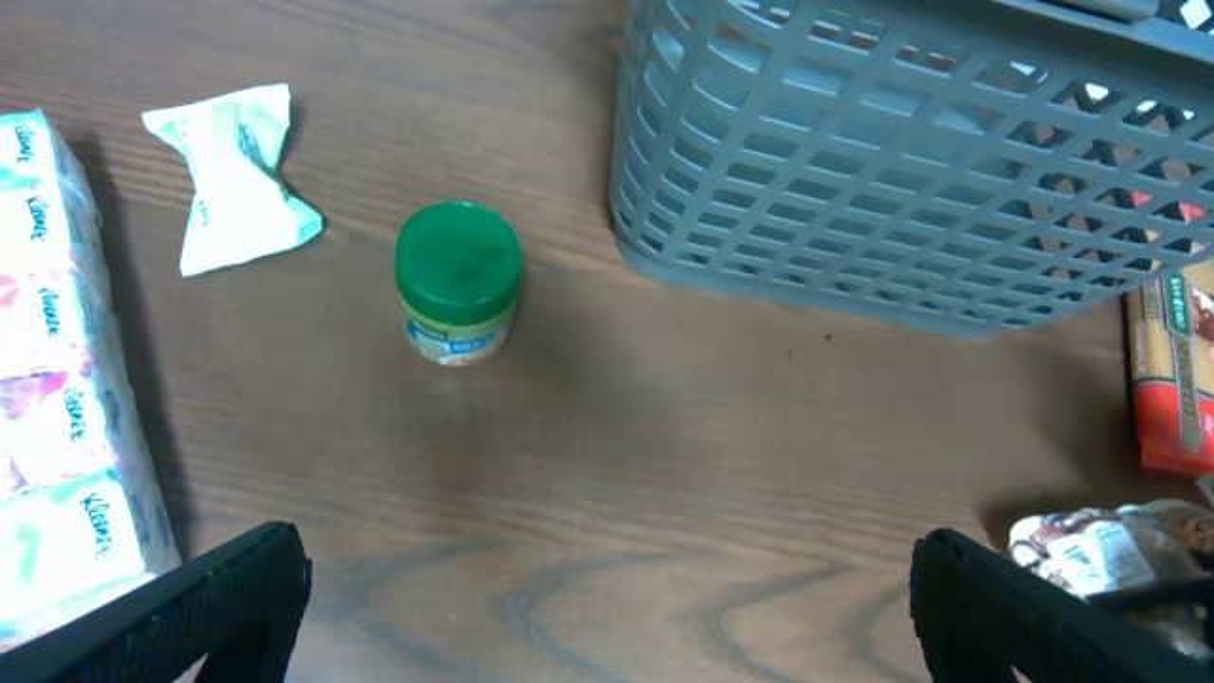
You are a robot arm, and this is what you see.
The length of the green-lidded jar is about 3.8 in.
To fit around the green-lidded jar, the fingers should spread 2.4 in.
